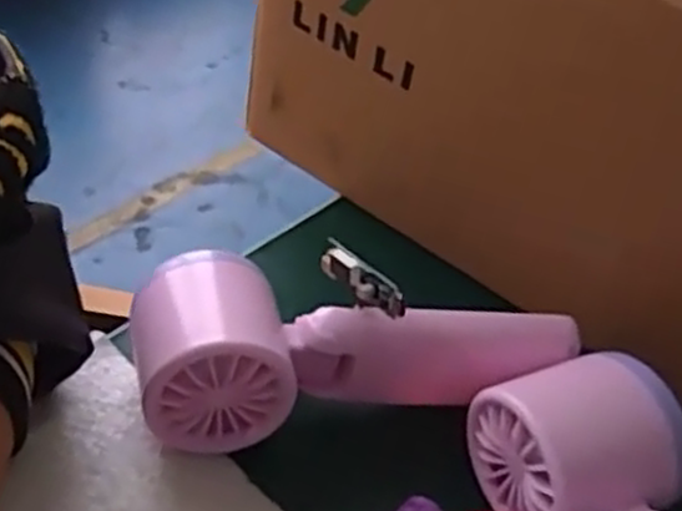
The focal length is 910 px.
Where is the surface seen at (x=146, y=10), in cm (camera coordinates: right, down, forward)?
(-41.6, -52.3, 187.2)

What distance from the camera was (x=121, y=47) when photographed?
1.797m

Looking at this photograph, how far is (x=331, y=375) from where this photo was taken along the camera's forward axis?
342 millimetres

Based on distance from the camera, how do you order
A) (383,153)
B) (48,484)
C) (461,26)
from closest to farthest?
(48,484) < (461,26) < (383,153)

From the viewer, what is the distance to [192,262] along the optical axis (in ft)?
1.099

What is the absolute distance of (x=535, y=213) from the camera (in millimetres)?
377

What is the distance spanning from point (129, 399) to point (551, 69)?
0.199m

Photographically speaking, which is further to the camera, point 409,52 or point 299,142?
point 299,142

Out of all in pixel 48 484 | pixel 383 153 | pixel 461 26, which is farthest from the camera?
pixel 383 153

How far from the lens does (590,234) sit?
1.208ft

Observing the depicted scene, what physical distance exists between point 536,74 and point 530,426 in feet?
0.416

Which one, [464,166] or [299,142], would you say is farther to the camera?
[299,142]

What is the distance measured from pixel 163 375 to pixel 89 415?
49 millimetres

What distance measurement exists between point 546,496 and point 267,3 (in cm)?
24.4

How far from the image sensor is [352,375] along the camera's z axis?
342 millimetres

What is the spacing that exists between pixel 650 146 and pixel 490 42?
6.8 centimetres

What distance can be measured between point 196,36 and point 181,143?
0.293 m

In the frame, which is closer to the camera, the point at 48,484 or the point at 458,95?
the point at 48,484

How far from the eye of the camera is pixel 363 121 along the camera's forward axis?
1.343ft

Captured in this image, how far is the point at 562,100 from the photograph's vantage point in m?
0.341

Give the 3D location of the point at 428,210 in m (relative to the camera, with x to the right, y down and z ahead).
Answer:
(0.037, -0.021, 0.410)

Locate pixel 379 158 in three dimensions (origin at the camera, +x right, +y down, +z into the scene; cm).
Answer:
(1.6, -4.4, 41.4)

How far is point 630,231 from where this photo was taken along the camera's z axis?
1.170 ft
